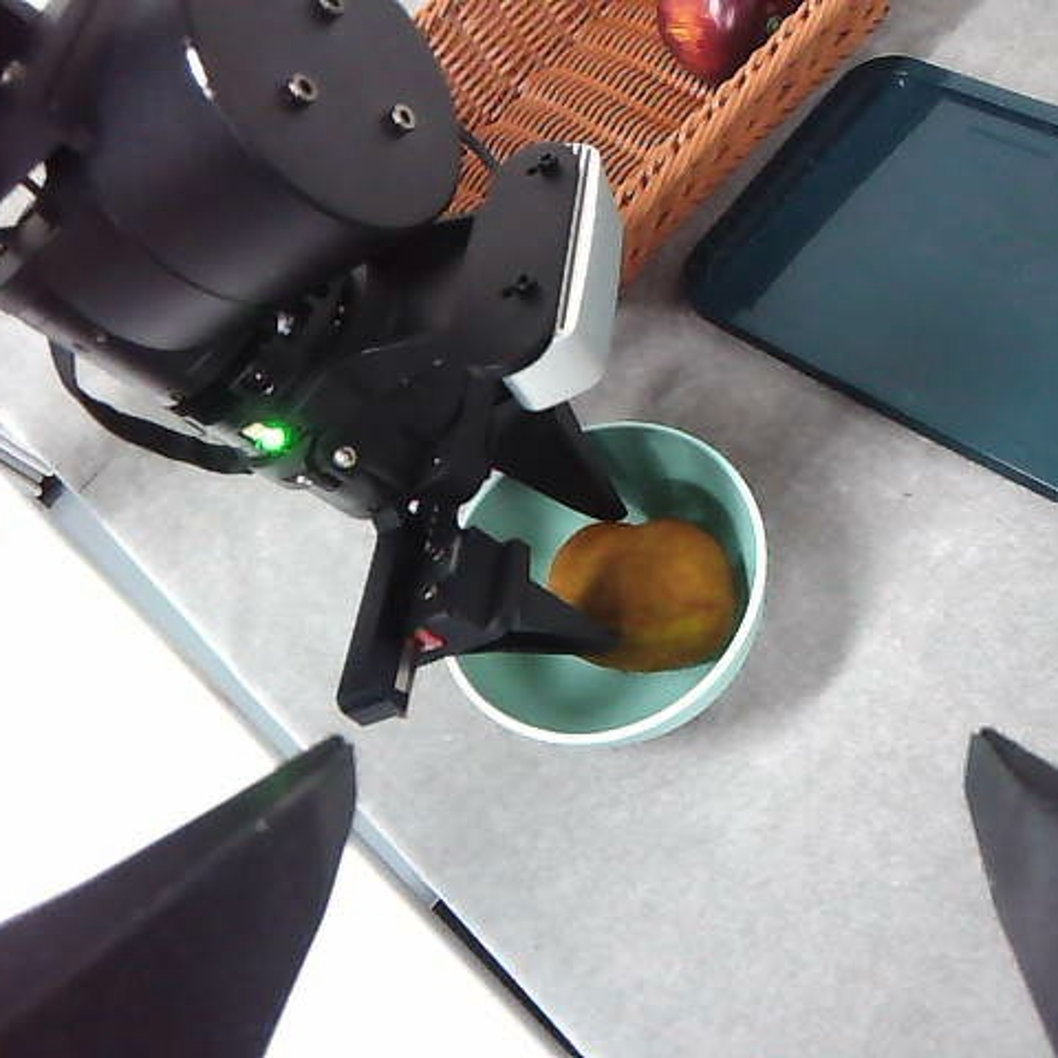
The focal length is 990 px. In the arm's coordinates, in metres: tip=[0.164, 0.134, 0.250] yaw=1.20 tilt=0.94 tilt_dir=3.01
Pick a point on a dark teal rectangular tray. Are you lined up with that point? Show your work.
Dark teal rectangular tray: pixel (1041, 289)
Where the gripper would land if it went straight down: (878, 974)
Gap right in the picture ≈ 0.091 m
Gap up in the picture ≈ 0.249 m
Picture right, in the arm's axes = (cos(yaw), sin(yaw)) = (cos(1.20), sin(1.20)) = (0.362, 0.932)
Picture up, in the arm's axes = (-sin(yaw), cos(yaw)) = (-0.932, 0.362)
Move = gap right × picture right + gap up × picture up = 0.091 × (0.362, 0.932) + 0.249 × (-0.932, 0.362) = (-0.199, 0.175) m
Target = tip + move = (0.164, 0.134) + (-0.199, 0.175) = (-0.035, 0.309) m
Distance to move = √((-0.199)² + 0.175²) = 0.265 m
Lined up (within 0.02 m)? 0.265 ≥ 0.02, so no
